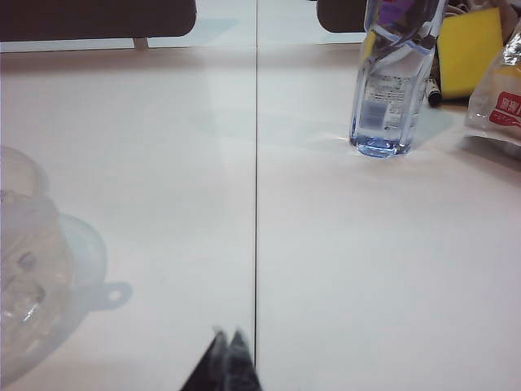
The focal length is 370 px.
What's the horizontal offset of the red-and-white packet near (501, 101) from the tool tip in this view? Right: 8.6in.
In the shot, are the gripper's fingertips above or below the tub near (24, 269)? Below.
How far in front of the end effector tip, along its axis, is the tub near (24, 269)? About 3.7in.
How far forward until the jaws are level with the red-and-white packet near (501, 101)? About 10.9in.
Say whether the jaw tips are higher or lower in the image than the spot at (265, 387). Higher.
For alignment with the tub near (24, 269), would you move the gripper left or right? Left.
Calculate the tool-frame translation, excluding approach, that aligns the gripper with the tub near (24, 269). Left: 5.1in, down: 2.6in.
